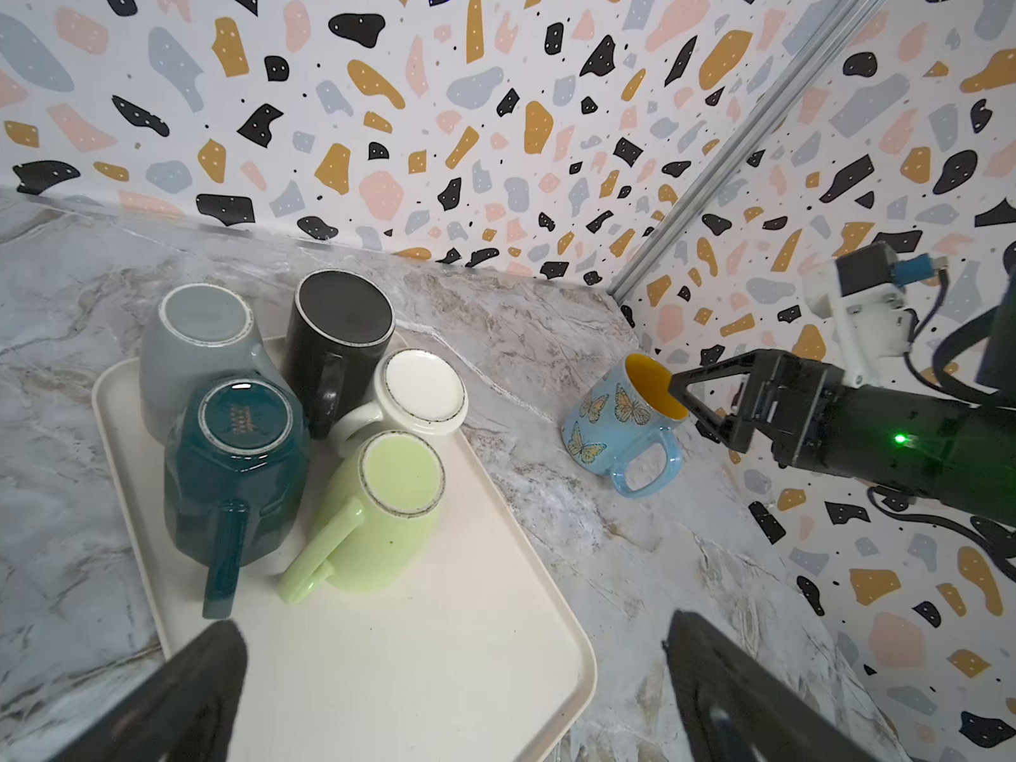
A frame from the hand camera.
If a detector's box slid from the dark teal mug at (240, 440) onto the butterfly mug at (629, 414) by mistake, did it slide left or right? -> right
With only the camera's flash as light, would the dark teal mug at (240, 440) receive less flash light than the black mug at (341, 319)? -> no
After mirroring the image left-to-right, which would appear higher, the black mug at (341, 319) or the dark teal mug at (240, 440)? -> the black mug
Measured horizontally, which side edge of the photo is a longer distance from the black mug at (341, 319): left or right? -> right
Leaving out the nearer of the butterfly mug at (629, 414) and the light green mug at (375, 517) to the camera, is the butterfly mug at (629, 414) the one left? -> yes
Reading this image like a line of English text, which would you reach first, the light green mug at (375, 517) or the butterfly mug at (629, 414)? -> the light green mug
